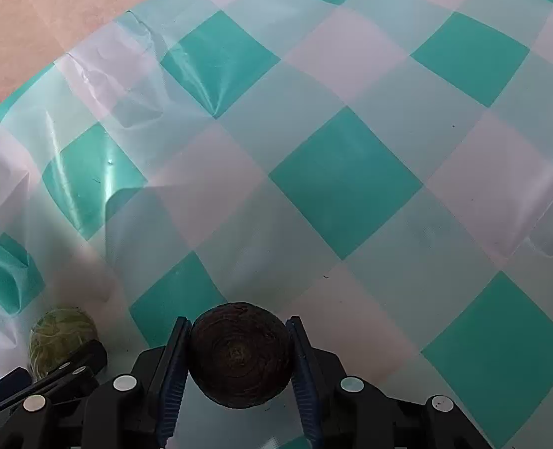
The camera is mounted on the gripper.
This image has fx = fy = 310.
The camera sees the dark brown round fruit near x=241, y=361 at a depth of 9.4 cm.
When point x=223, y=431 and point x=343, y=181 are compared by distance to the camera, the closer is point x=223, y=431.
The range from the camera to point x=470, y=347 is 10.0 cm.
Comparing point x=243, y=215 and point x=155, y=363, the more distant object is point x=243, y=215.
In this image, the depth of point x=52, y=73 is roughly 14.5 cm.
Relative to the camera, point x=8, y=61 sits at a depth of 42.1 cm.
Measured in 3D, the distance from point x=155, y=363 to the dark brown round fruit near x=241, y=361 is 2.9 cm.
